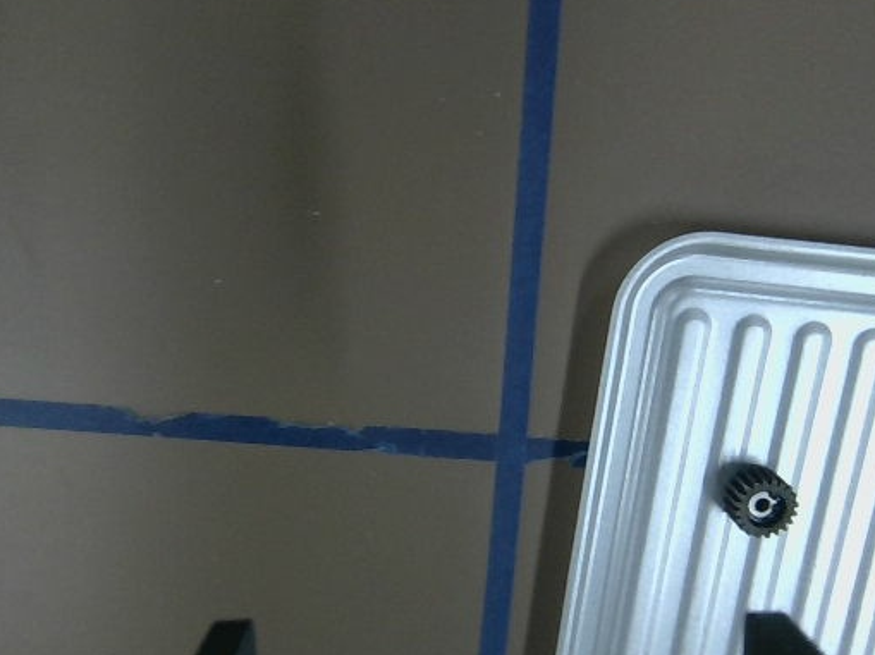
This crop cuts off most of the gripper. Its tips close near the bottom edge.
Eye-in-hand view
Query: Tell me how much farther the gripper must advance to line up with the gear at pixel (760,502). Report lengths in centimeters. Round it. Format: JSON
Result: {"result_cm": 11}
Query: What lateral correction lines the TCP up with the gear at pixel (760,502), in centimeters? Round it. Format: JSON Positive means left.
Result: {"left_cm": -10}
